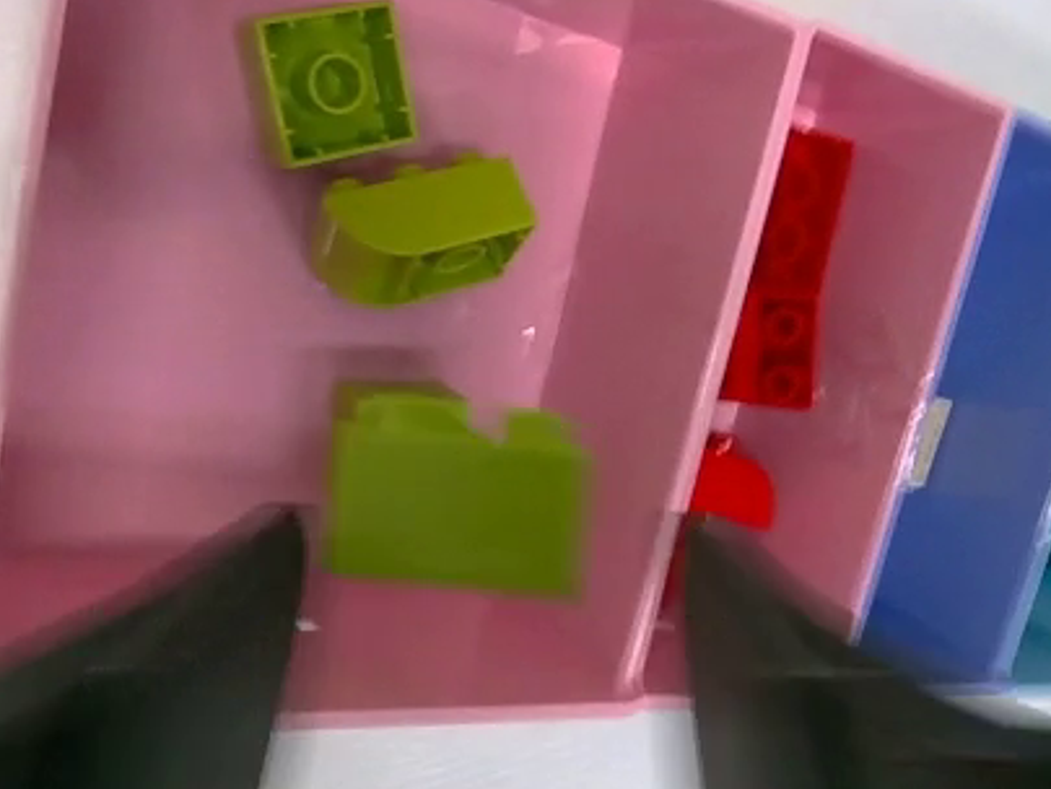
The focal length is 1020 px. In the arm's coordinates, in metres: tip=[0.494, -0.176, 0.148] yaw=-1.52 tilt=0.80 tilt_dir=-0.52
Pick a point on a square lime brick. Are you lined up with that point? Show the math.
Square lime brick: at (330, 84)
Where the gripper would land if lowered straight down: (475, 529)
Offset right in the image ~ 0.014 m, ignoring height (the point only appears left of the landing spot because of the viewpoint)
Offset up in the image ~ 0.070 m
Image right, in the arm's axes = (cos(yaw), sin(yaw)) = (cos(-1.52), sin(-1.52)) = (0.051, -0.999)
Image up, in the arm's axes = (-sin(yaw), cos(yaw)) = (0.999, 0.051)
Move = offset right * image right + offset up * image up = 0.014 * (0.051, -0.999) + 0.070 * (0.999, 0.051) = (0.071, -0.010) m
Goal = tip + move = (0.494, -0.176) + (0.071, -0.010) = (0.565, -0.186) m
Distance to move = sqrt(0.071**2 + (-0.010)**2) = 0.072 m
Lined up (within 0.02 m)? 0.072 >= 0.02, so no
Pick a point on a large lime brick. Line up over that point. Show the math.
Large lime brick: at (455, 486)
Where the gripper would land if lowered straight down: (475, 529)
Offset right in the image ~ -0.002 m
Offset up in the image ~ 0.006 m
Image right, in the arm's axes = (cos(yaw), sin(yaw)) = (cos(-1.52), sin(-1.52)) = (0.051, -0.999)
Image up, in the arm's axes = (-sin(yaw), cos(yaw)) = (0.999, 0.051)
Move = offset right * image right + offset up * image up = -0.002 * (0.051, -0.999) + 0.006 * (0.999, 0.051) = (0.006, 0.002) m
Goal = tip + move = (0.494, -0.176) + (0.006, 0.002) = (0.500, -0.174) m
Distance to move = sqrt(0.006**2 + 0.002**2) = 0.006 m
Lined up to begin with (within 0.02 m)? 0.006 < 0.02, so yes
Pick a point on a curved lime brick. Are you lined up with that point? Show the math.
Curved lime brick: at (424, 227)
Where the gripper would land if lowered straight down: (475, 529)
Offset right in the image ~ 0.031 m, ignoring height (the point only appears left of the landing spot because of the viewpoint)
Offset up in the image ~ 0.039 m
Image right, in the arm's axes = (cos(yaw), sin(yaw)) = (cos(-1.52), sin(-1.52)) = (0.051, -0.999)
Image up, in the arm's axes = (-sin(yaw), cos(yaw)) = (0.999, 0.051)
Move = offset right * image right + offset up * image up = 0.031 * (0.051, -0.999) + 0.039 * (0.999, 0.051) = (0.041, -0.029) m
Goal = tip + move = (0.494, -0.176) + (0.041, -0.029) = (0.535, -0.205) m
Distance to move = sqrt(0.041**2 + (-0.029)**2) = 0.050 m
Lined up (within 0.02 m)? 0.050 >= 0.02, so no
